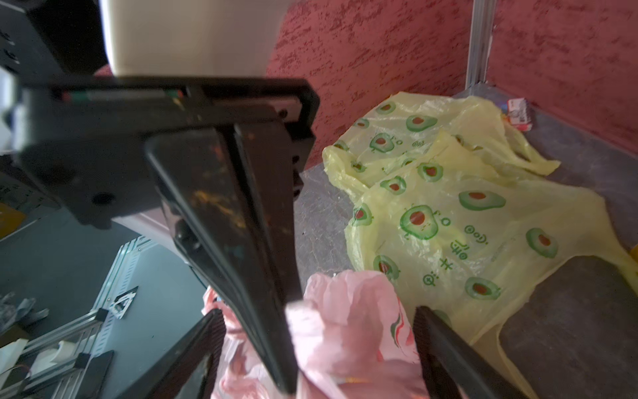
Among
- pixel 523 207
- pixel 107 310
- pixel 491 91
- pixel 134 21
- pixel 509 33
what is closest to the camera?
pixel 134 21

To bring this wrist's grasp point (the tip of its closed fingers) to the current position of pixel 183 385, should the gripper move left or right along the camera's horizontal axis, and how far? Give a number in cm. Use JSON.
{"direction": "left", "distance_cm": 4.1}

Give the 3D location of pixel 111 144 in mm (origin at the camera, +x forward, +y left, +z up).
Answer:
(62, 57, 13)

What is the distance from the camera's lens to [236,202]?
6.8cm

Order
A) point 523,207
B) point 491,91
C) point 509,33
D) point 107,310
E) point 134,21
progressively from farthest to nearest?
point 107,310 → point 491,91 → point 509,33 → point 523,207 → point 134,21

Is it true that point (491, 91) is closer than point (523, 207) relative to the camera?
No

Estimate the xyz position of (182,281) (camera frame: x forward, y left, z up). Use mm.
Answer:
(606, 360, -218)

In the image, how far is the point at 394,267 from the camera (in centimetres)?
39.5

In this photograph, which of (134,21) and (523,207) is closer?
(134,21)

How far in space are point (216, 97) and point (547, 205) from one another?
1.602ft

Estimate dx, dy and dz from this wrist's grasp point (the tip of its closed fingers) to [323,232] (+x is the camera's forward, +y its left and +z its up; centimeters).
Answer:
(43.6, -2.0, -3.2)

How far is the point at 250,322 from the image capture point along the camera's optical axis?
69 mm

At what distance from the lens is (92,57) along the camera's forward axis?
132 mm

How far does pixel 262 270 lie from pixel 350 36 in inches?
23.98

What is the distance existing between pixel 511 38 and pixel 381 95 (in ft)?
1.009

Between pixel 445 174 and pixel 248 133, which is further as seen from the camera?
pixel 445 174

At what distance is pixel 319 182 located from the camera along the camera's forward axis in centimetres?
64.1

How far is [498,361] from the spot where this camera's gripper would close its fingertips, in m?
0.333

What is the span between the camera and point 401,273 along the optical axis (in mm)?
391

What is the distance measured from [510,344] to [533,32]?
1.906 ft

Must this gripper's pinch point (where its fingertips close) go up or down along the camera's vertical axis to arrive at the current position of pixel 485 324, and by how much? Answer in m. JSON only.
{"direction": "down", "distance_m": 0.110}

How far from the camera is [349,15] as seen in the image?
1.668ft

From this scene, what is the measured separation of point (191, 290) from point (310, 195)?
386 millimetres

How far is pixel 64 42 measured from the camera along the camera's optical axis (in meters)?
0.116

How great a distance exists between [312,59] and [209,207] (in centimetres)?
57.7

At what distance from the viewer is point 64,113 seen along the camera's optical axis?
58 mm

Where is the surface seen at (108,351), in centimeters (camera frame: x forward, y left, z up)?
(55.5, 51.3, -36.2)
